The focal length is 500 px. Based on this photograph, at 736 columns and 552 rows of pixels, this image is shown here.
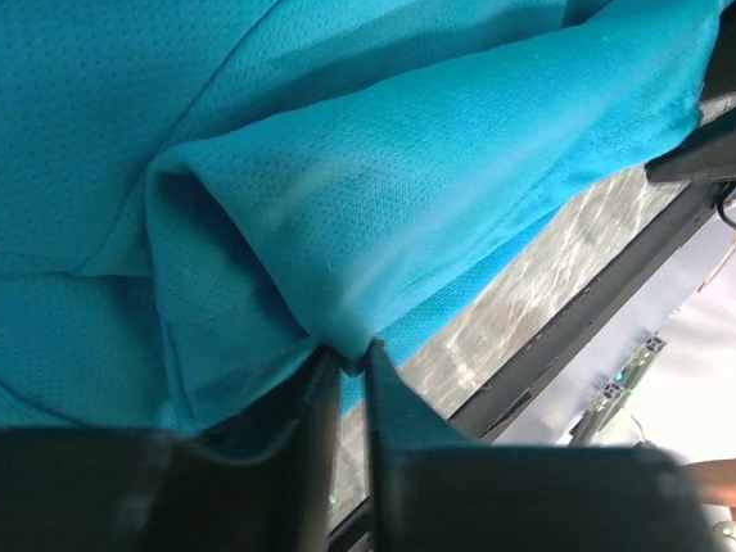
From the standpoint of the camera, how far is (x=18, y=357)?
89mm

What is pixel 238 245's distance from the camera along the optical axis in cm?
9.8

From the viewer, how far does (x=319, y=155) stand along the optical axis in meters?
0.087

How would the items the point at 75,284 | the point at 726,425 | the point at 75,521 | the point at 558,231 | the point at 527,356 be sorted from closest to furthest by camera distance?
the point at 75,521, the point at 75,284, the point at 558,231, the point at 527,356, the point at 726,425

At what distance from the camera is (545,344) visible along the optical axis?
359 mm

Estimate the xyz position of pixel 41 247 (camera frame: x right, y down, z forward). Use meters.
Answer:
(-0.049, -0.004, 0.076)

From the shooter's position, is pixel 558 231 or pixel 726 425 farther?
pixel 726 425

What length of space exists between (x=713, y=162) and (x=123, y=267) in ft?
0.578

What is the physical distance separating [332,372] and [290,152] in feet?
0.200

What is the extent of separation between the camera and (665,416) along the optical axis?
1086mm

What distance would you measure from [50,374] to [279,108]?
6.6cm

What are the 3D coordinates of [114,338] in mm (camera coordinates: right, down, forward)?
(-51, 13, 101)

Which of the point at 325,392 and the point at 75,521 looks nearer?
the point at 75,521

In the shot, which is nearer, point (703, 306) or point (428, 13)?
point (428, 13)

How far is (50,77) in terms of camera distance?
0.216ft

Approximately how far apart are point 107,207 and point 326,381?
0.059 metres

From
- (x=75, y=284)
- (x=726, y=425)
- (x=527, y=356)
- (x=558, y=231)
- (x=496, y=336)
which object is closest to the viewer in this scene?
(x=75, y=284)

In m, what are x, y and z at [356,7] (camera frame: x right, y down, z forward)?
(-0.002, -0.049, 0.092)

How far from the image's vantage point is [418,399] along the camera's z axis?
96mm

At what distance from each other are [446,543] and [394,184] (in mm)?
76

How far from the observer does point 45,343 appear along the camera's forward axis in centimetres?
9.0

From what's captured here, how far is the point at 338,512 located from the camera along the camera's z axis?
0.905ft

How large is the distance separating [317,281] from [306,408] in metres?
0.026
